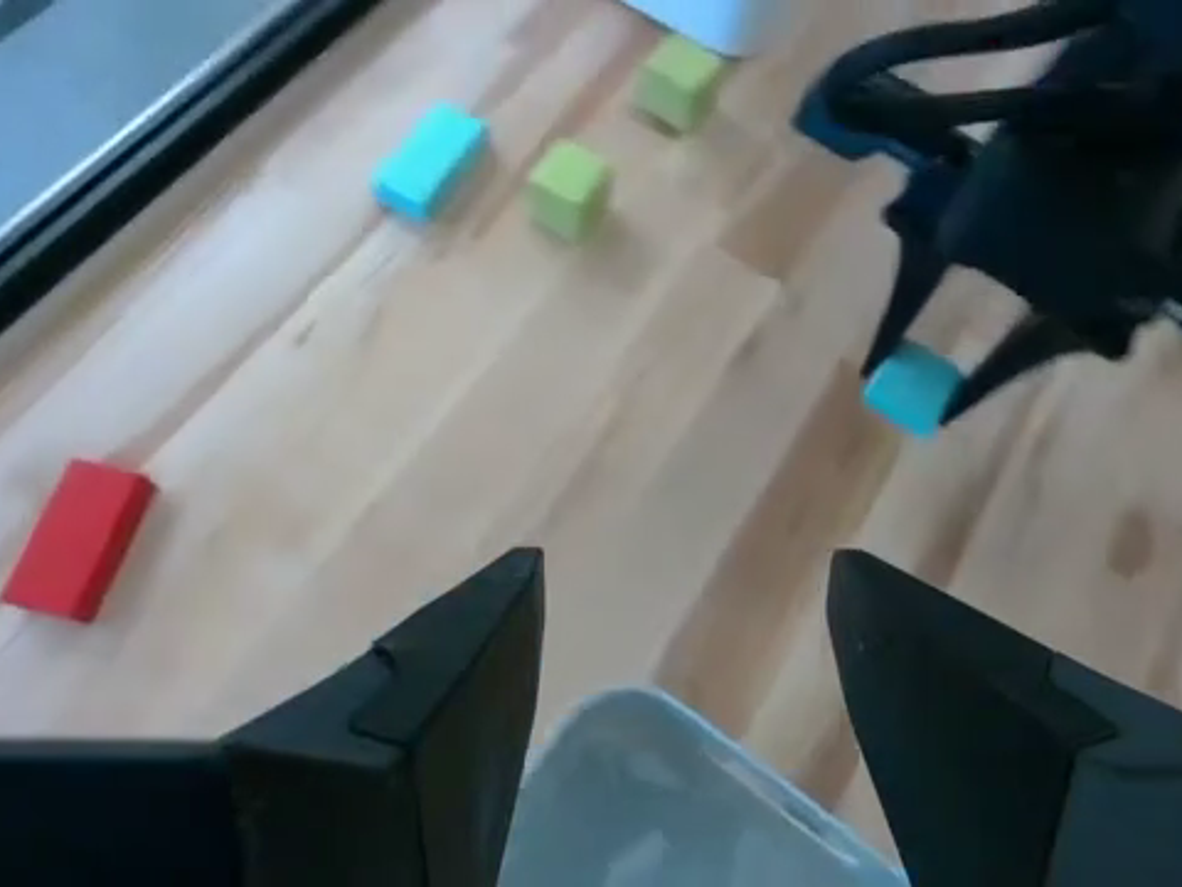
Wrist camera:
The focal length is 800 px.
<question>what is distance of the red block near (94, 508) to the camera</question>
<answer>30.4 centimetres</answer>
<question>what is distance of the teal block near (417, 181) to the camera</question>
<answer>37.3 centimetres</answer>
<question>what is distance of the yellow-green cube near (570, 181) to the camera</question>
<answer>36.2 centimetres</answer>
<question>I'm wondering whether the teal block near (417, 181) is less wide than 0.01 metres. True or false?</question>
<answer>false</answer>
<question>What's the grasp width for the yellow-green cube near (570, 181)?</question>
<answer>3.7 centimetres</answer>
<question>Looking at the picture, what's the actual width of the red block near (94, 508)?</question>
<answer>3.2 centimetres</answer>
